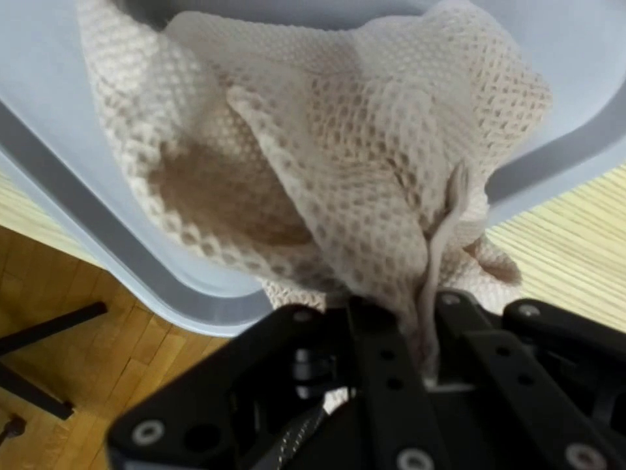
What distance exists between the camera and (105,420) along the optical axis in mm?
1618

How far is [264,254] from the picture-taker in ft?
0.426

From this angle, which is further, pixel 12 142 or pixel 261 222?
pixel 12 142

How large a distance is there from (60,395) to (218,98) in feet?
5.725

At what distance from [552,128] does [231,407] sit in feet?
0.681

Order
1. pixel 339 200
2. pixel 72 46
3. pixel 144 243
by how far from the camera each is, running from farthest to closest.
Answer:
pixel 144 243 → pixel 72 46 → pixel 339 200

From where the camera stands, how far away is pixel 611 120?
0.221 meters

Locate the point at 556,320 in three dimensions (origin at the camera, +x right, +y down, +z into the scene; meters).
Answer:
(0.058, 0.021, 0.117)

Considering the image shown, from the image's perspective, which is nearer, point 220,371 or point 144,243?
point 220,371

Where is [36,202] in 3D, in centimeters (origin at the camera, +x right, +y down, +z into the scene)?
(-15.2, -1.8, 25.6)

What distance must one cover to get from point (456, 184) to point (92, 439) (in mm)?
1908

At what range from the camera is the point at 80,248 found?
292 millimetres

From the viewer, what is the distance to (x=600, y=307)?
11.39 inches

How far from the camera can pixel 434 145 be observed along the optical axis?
13.8 cm

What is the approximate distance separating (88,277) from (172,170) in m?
1.285

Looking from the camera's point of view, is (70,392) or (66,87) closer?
(66,87)

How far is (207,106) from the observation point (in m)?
0.128

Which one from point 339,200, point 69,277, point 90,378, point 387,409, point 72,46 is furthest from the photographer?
point 90,378

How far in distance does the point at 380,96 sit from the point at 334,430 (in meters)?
0.094

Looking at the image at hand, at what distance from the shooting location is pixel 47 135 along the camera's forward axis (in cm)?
25.0

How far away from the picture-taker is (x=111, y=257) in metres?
0.272

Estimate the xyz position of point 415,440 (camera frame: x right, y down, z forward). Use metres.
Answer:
(0.016, 0.031, 0.074)

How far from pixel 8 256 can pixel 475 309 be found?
1.420 metres
